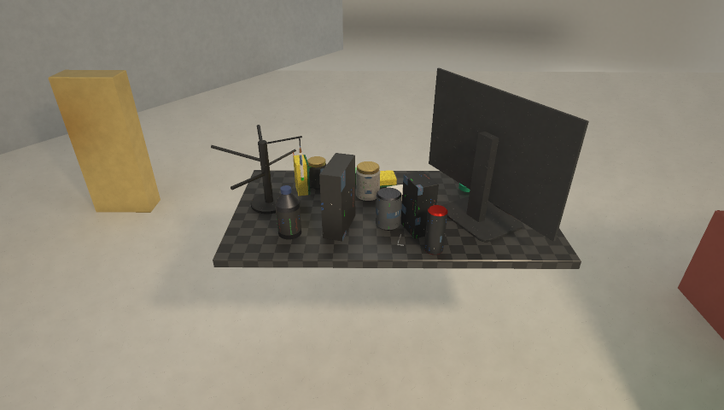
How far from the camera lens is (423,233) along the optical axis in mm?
1304

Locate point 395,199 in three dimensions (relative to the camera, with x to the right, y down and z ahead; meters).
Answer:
(0.097, -0.016, 1.283)

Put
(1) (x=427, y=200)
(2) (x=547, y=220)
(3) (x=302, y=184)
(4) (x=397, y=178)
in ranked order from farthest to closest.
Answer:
(4) (x=397, y=178), (3) (x=302, y=184), (1) (x=427, y=200), (2) (x=547, y=220)

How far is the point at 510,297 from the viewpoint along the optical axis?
6.948ft

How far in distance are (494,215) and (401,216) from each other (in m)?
0.295

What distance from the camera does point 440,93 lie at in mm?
1400

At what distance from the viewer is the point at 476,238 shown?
1.302m

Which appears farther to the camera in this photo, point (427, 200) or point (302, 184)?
point (302, 184)

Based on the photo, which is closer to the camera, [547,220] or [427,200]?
[547,220]

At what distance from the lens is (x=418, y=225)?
1280 millimetres

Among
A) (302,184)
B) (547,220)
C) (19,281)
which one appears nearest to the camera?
(547,220)

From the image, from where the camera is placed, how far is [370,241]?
1.290 metres

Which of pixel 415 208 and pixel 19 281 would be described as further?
pixel 19 281

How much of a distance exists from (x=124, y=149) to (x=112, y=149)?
0.068m

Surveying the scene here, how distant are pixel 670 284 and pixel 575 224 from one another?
58.8 centimetres

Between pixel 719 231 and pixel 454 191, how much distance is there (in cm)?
128.5

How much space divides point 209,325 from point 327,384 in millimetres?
616

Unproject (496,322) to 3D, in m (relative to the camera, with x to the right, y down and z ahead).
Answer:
(0.596, 0.520, 1.982)

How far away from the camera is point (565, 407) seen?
1626 mm

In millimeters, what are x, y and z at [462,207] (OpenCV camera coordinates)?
(322, 7, 1434)

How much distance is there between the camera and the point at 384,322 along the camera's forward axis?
6.494 ft

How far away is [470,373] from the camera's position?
1.751m

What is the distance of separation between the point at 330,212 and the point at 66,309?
1558 mm
